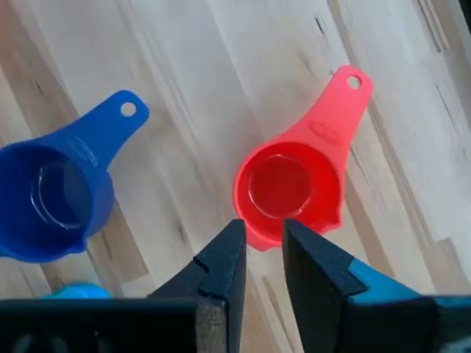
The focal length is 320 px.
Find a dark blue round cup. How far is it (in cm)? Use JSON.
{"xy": [44, 197], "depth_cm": 26.7}
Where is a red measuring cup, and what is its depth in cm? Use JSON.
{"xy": [290, 175], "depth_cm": 26.3}
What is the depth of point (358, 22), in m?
0.25
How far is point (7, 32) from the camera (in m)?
0.26
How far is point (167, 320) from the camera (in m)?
0.04
